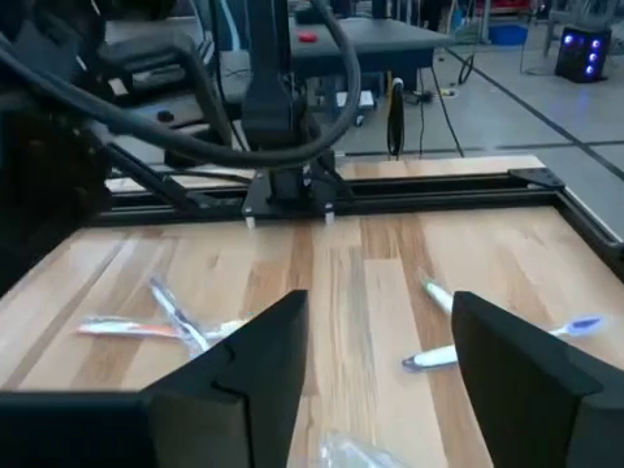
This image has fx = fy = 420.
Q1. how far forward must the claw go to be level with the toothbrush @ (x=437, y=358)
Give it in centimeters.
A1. 20.9

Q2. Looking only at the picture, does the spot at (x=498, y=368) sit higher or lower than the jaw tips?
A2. lower

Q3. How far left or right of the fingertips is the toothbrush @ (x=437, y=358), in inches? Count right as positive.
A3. 2.9

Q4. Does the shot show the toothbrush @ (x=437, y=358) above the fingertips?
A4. no

